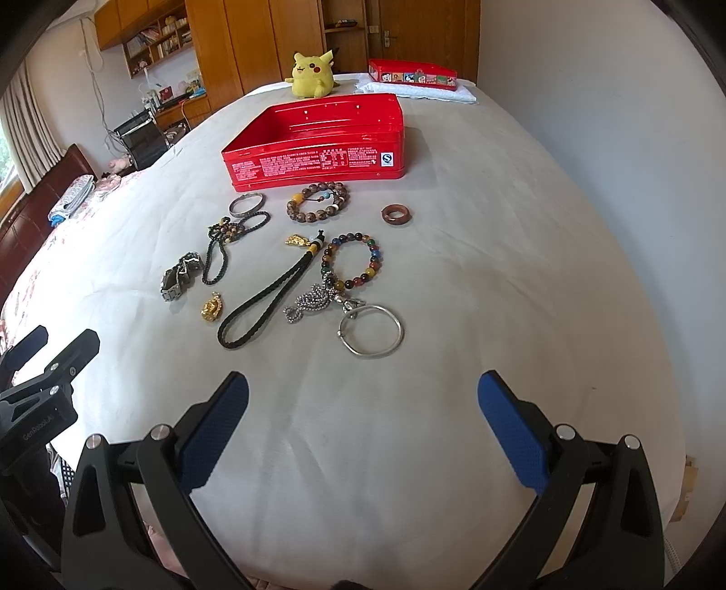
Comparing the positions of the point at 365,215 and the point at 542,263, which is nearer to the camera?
the point at 542,263

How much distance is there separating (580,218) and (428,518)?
15.69 inches

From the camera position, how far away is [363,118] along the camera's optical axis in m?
0.462

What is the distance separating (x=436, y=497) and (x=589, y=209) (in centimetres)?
43.3

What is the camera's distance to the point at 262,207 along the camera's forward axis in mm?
327

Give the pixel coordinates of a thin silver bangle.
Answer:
[245, 203]

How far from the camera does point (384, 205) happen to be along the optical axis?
30.7 cm

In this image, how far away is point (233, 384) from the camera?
0.313 ft

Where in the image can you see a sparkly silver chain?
[313,302]

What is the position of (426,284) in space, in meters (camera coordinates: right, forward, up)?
(0.055, 0.238, 0.011)

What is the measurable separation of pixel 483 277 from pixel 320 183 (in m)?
0.228

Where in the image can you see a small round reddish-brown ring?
(396, 214)

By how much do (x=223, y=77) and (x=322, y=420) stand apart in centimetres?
264.9

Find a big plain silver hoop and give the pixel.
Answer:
[372,329]

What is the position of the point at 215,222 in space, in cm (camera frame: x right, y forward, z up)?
(-19.5, 31.9, 9.9)

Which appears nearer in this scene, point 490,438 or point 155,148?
point 490,438

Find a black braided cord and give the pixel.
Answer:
(268, 300)

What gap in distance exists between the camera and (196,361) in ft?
0.672

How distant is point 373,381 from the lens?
190 mm

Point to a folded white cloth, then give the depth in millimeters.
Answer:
[454, 95], 605 millimeters

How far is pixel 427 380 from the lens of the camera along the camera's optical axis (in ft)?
0.616

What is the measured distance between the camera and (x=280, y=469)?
15.4cm

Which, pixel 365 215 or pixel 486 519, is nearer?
pixel 486 519
